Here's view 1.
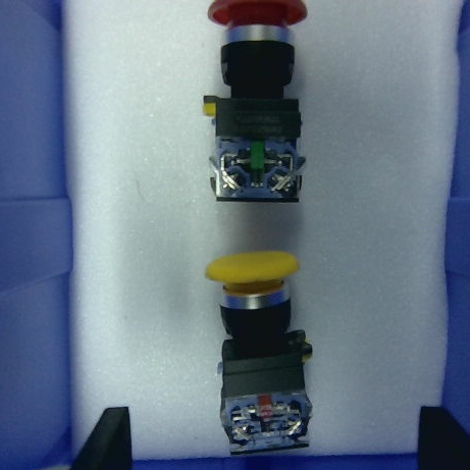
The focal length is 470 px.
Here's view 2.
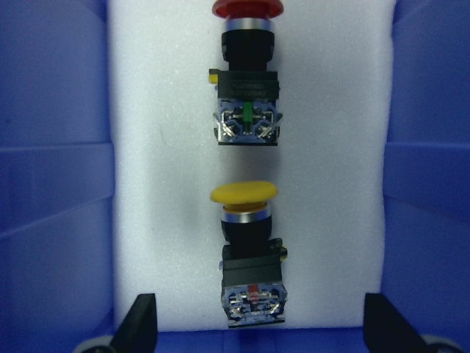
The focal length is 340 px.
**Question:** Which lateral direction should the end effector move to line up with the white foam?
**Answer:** right

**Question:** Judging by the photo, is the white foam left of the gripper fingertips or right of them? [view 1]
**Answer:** right

